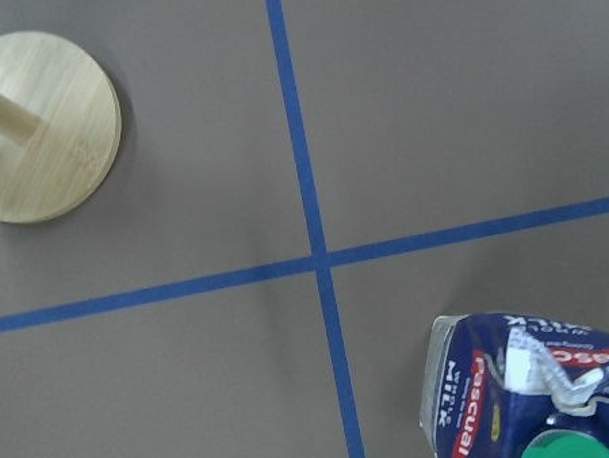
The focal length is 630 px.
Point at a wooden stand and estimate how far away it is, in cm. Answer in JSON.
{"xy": [27, 141], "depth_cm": 41.7}
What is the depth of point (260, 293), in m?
0.415
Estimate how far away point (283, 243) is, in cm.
41.8
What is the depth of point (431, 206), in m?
0.418
